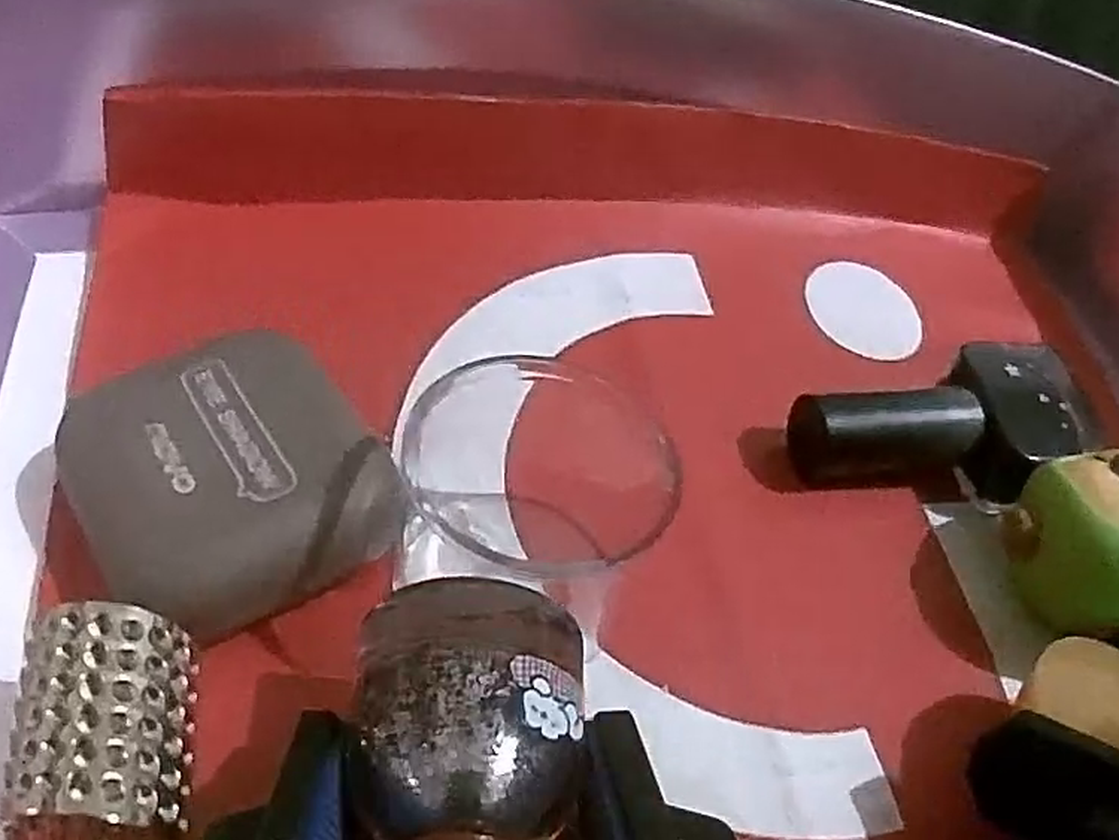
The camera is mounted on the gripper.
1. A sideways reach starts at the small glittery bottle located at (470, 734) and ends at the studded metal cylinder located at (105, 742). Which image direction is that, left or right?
left
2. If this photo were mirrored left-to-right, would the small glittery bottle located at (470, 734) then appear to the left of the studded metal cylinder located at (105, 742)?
yes
